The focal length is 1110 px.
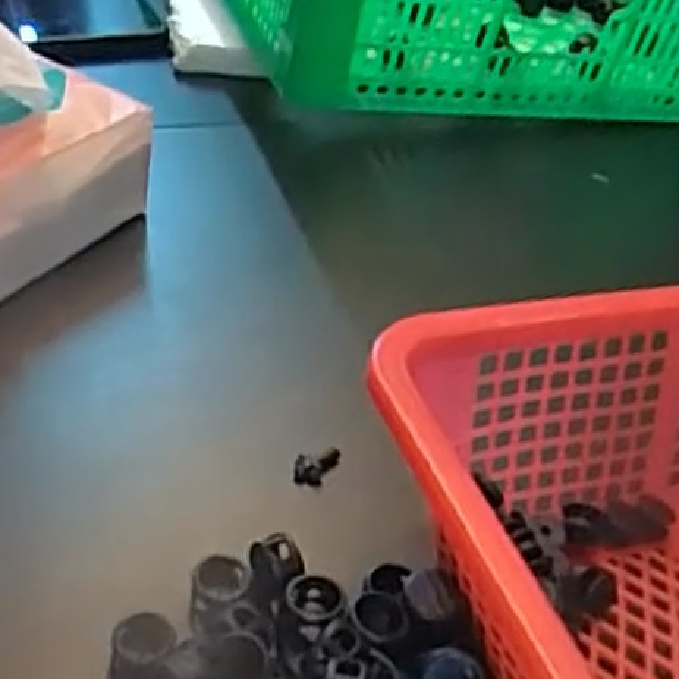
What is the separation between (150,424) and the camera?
376 mm

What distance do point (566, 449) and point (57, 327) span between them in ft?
0.623

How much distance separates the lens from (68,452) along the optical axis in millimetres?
362

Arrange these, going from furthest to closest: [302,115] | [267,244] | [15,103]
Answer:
1. [302,115]
2. [267,244]
3. [15,103]

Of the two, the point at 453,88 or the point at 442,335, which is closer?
the point at 442,335

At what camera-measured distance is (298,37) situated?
51.7cm

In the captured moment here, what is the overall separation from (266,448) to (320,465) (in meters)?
0.020

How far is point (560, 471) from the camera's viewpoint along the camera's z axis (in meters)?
0.362

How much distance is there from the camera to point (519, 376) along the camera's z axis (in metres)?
0.340

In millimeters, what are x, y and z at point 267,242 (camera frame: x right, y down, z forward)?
(-31, -41, 471)

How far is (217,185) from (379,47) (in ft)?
0.365

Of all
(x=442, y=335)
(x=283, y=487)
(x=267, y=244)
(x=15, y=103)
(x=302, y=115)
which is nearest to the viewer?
(x=442, y=335)

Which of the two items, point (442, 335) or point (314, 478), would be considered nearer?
point (442, 335)

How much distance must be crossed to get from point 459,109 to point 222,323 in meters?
0.215

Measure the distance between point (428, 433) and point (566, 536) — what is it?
0.091 meters

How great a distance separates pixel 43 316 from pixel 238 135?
16.0cm

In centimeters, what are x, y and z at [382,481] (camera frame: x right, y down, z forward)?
(1.4, 4.7, 37.4)

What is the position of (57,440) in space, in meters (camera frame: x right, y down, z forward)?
(-0.093, 0.033, 0.366)

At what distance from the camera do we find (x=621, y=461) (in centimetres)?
36.8

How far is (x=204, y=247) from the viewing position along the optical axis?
464 millimetres

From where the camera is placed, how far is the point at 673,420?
1.218ft

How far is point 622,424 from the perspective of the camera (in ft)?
1.191

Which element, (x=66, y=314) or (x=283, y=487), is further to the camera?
(x=66, y=314)
